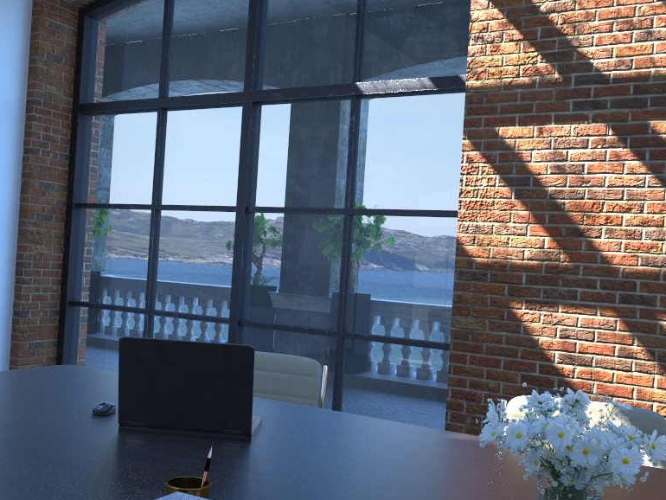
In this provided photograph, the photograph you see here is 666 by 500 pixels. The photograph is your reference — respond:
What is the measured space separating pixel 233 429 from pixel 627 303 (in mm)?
2483

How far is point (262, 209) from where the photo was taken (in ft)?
18.1

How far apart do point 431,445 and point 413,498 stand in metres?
0.56

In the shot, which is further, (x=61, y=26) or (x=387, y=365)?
(x=61, y=26)

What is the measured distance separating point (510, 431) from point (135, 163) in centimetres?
523

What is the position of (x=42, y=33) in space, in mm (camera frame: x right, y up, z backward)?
(-2354, 1758, -6125)

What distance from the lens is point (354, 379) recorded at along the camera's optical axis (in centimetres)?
515

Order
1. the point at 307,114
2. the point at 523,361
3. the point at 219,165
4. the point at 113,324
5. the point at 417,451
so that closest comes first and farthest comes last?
1. the point at 417,451
2. the point at 523,361
3. the point at 307,114
4. the point at 219,165
5. the point at 113,324

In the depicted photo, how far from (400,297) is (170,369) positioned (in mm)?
3005

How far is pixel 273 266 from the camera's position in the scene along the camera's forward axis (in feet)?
18.0

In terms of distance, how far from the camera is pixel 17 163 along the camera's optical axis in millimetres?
6084

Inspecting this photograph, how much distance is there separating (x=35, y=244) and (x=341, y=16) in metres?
3.05

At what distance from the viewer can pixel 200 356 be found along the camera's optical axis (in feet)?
7.04

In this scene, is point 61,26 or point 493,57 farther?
point 61,26

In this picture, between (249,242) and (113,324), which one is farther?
(113,324)

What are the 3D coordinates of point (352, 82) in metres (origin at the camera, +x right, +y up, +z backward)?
(0.13, 1.13, -5.21)

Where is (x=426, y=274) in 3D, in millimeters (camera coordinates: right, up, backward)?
(599, -158, -4941)

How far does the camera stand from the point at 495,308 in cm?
423

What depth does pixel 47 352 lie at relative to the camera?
630 centimetres

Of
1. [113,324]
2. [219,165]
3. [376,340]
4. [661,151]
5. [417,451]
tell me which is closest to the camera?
[417,451]

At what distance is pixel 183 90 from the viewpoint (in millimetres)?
5966

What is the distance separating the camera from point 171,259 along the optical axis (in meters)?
5.95

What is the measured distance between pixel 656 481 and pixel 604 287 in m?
2.01
